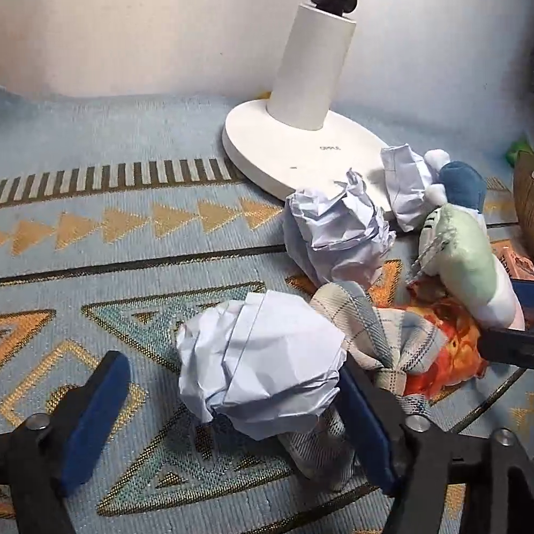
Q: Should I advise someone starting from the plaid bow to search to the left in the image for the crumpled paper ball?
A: Yes.
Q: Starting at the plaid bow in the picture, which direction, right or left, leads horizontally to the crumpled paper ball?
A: Left.
